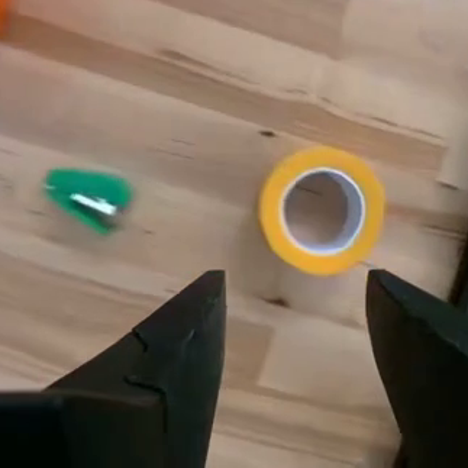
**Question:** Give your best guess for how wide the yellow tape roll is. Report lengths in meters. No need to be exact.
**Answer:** 0.06 m.

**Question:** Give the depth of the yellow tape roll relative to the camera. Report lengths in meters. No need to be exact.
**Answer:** 0.23 m.

